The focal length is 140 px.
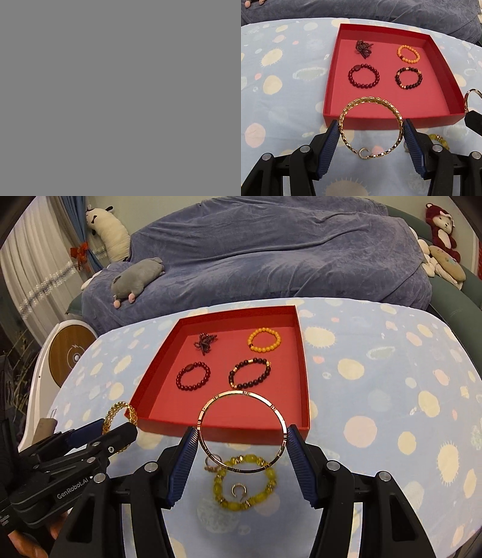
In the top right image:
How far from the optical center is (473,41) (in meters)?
0.858

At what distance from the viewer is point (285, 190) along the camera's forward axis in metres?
0.150

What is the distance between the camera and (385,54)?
323mm

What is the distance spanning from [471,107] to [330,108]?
1.047 ft

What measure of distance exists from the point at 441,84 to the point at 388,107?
0.710 ft

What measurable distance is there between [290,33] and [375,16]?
588 millimetres

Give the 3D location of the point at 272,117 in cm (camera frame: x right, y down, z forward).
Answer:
(-15.7, 3.8, 20.9)

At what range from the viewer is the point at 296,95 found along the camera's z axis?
23.8 cm

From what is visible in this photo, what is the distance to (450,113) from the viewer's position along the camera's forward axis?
0.247 meters

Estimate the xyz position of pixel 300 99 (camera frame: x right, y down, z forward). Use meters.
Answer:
(-0.110, 0.004, 0.236)

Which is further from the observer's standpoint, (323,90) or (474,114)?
(323,90)

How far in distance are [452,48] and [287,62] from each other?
0.515 metres

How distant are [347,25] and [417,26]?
0.718 meters

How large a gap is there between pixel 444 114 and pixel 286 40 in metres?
0.427

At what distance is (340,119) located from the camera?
0.130 meters

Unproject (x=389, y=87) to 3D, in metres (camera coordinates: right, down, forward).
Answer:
(0.054, -0.021, 0.271)

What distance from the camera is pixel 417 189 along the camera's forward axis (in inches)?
6.73

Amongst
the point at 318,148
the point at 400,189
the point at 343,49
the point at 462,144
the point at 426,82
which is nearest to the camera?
the point at 318,148

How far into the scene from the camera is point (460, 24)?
0.780 m

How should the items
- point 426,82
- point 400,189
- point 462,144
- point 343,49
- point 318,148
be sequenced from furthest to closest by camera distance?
point 343,49
point 426,82
point 462,144
point 400,189
point 318,148

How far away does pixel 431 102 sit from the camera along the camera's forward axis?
26.0cm

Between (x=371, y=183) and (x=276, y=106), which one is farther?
(x=276, y=106)

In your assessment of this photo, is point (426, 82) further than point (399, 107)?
Yes
